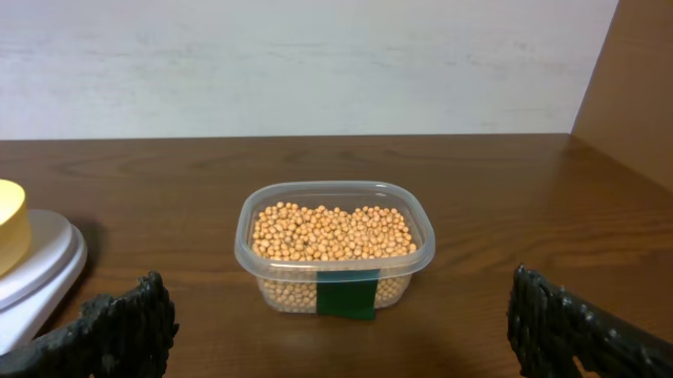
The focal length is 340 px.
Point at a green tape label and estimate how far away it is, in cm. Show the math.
Location: (344, 300)
Edges: (317, 294), (374, 294)
Span in the image = 374 − 317 = 57 px
Actual span ≈ 4.5 cm
Distance from the camera = focal length × actual span / span in the image = 340 × 4.5 / 57 = 26.8 cm
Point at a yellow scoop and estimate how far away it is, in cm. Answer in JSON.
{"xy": [15, 227], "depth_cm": 26.6}
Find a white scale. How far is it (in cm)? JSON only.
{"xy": [36, 284], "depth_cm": 27.2}
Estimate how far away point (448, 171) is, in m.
0.516
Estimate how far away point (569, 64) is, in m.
0.593
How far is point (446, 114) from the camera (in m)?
0.616
